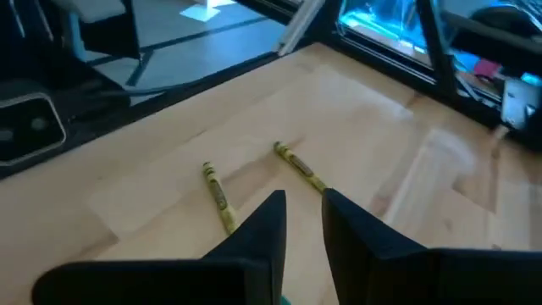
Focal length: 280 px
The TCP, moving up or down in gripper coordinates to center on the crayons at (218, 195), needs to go 48 millimetres down.
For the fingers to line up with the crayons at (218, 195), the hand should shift 54 millimetres left.
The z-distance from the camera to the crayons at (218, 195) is 211 millimetres.
